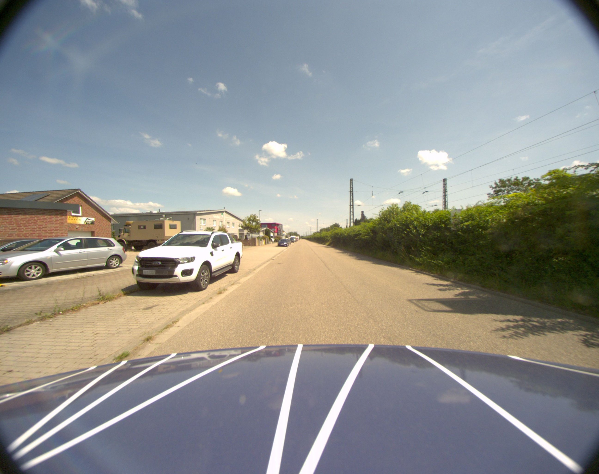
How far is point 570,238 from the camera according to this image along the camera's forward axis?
4.17 meters

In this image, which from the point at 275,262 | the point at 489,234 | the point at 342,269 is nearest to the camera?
the point at 489,234

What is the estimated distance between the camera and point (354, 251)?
772 inches

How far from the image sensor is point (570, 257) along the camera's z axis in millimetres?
4229

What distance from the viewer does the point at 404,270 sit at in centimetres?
945

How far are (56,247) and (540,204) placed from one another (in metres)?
16.5

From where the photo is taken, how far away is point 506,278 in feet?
18.2

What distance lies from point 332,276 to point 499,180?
46.2 m

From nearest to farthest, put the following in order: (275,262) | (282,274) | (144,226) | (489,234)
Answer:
1. (489,234)
2. (282,274)
3. (275,262)
4. (144,226)

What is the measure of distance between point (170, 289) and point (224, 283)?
2.04m

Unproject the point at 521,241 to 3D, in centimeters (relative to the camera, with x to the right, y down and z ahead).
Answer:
(565, 5, 537)

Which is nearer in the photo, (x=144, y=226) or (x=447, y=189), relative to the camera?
(x=144, y=226)

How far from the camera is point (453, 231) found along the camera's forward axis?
26.2ft

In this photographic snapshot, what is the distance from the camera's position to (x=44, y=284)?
7.03 meters

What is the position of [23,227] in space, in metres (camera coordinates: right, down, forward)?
(-13.42, -0.56, 10.17)

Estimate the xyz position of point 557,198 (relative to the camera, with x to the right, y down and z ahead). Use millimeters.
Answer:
(5562, -876, 4565)

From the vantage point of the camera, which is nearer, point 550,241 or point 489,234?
point 550,241

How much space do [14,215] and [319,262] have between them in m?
15.5

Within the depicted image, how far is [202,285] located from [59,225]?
38.4 feet

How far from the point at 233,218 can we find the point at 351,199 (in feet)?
101

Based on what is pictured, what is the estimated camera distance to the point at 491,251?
20.2 ft

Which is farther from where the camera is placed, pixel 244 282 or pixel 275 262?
pixel 275 262

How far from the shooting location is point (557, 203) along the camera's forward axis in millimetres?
4534
